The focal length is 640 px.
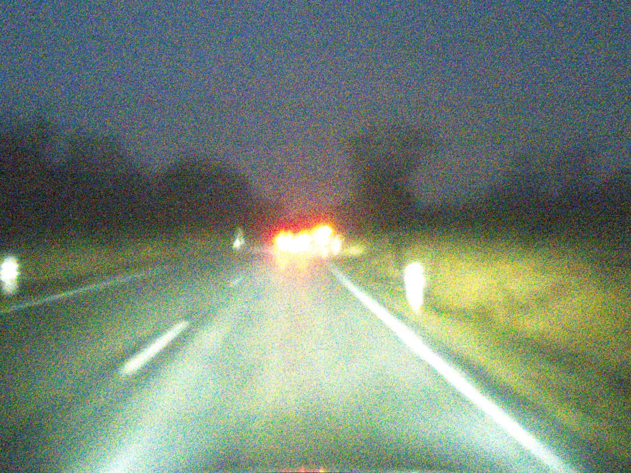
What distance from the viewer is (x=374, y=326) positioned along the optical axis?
11.0 meters

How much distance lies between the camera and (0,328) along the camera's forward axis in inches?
392

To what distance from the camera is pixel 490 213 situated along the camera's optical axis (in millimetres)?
28408

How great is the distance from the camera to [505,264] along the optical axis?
1857 centimetres

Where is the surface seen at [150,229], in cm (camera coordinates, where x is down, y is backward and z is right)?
(-48, -4794, -1248)

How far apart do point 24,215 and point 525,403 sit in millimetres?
24714

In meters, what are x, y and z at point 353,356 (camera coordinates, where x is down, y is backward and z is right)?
(1.45, -8.06, 0.49)

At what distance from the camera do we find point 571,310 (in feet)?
40.0

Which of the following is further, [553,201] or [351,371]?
[553,201]

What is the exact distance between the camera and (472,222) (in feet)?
94.7

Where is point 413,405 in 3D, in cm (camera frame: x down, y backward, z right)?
(148, -586, 90)

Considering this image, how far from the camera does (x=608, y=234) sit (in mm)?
14923

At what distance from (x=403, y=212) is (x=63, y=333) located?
2038 inches

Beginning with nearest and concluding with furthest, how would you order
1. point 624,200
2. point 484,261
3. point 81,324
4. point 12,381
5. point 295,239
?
1. point 12,381
2. point 81,324
3. point 624,200
4. point 484,261
5. point 295,239

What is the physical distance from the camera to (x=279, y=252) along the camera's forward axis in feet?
141

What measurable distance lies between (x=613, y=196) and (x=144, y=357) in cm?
1477

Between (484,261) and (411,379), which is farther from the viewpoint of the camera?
(484,261)

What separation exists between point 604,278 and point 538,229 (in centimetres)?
751

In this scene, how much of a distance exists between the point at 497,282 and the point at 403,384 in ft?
38.9

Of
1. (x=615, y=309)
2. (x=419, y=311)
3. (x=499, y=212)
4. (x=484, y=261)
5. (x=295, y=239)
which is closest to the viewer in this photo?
(x=615, y=309)

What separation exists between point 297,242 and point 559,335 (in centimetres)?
3277

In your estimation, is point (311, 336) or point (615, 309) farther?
point (615, 309)

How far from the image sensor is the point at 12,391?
602 cm
